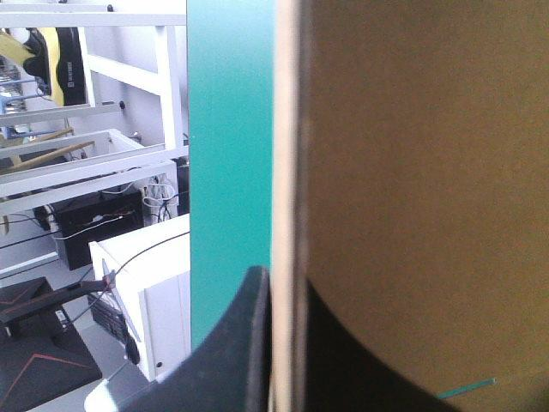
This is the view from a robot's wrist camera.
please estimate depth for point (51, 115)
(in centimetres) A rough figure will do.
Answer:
149
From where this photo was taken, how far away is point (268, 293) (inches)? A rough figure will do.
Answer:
4
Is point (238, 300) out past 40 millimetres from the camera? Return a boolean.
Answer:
True
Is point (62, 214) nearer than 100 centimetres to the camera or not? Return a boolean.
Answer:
False
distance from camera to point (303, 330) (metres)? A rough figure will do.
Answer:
0.08
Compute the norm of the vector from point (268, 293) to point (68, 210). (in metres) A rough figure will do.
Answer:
2.07
